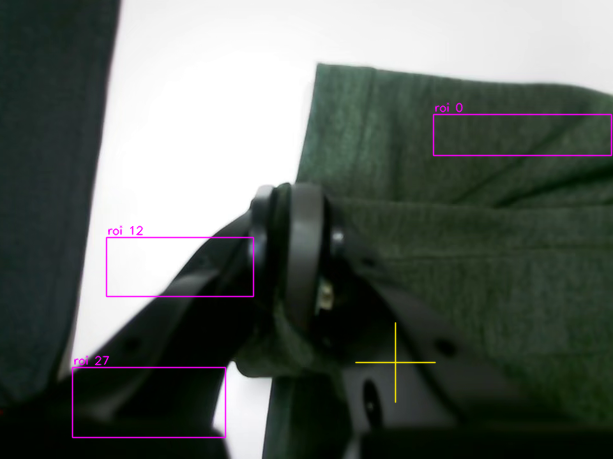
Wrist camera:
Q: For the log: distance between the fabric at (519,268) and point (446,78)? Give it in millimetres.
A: approximately 77mm
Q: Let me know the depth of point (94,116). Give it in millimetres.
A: approximately 153mm
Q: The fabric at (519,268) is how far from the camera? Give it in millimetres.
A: approximately 125mm
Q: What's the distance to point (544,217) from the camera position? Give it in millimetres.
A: approximately 128mm
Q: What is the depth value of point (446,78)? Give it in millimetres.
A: approximately 137mm
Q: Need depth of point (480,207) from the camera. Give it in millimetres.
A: approximately 130mm
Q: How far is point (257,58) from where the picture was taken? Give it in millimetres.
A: approximately 148mm
